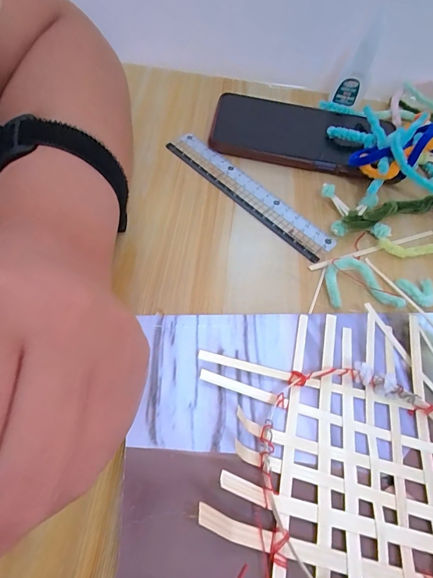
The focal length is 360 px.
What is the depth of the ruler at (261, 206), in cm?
28.4
